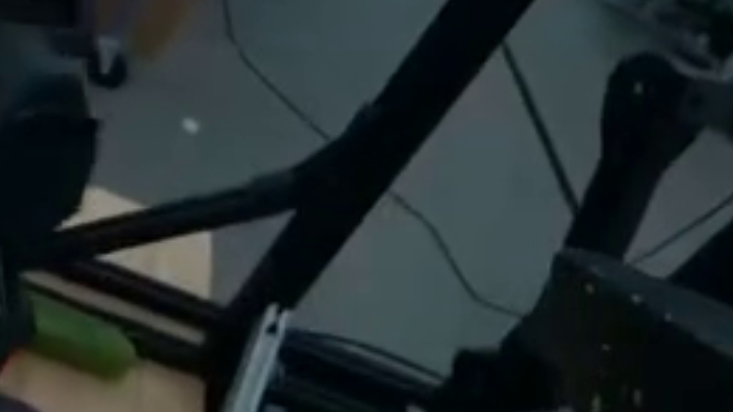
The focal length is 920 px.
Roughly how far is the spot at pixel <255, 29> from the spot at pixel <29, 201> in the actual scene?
Around 2.89 metres.
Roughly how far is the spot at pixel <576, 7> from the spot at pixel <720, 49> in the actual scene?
Around 0.84 metres.
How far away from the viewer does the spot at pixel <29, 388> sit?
Around 0.67 metres.
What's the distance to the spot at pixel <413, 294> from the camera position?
Around 2.65 metres.
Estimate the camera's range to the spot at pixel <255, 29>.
Around 3.20 metres.
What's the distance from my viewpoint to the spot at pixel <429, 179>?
Around 3.15 metres.
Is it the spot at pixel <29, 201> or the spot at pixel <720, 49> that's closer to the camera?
The spot at pixel <29, 201>.
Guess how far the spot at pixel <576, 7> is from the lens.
Around 5.40 metres.
